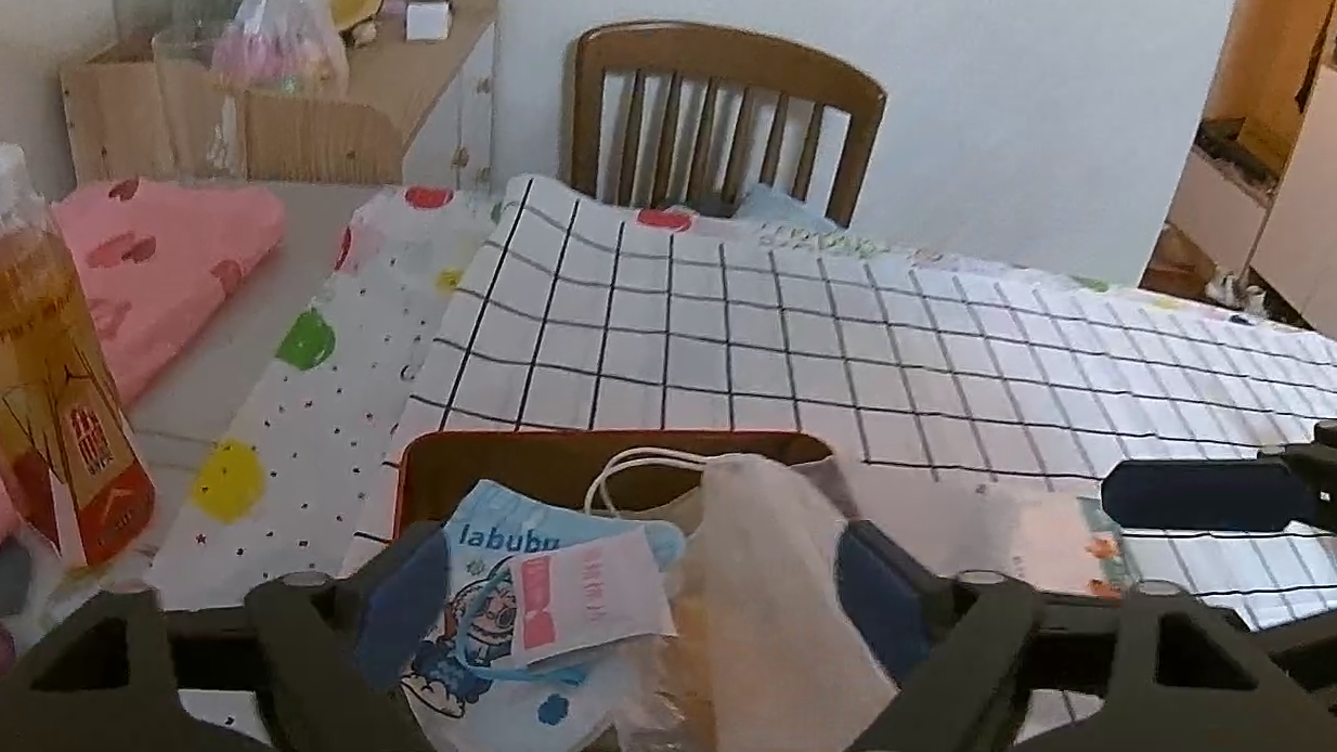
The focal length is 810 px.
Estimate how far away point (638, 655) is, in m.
0.24
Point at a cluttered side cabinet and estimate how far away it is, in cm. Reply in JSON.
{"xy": [437, 54], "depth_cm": 87.5}
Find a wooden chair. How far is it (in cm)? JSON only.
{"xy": [724, 108], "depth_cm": 118.3}
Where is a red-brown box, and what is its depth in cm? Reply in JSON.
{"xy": [610, 444], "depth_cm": 33.5}
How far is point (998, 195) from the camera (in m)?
1.31
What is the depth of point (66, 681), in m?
0.07
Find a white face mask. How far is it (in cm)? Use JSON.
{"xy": [778, 574], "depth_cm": 25.6}
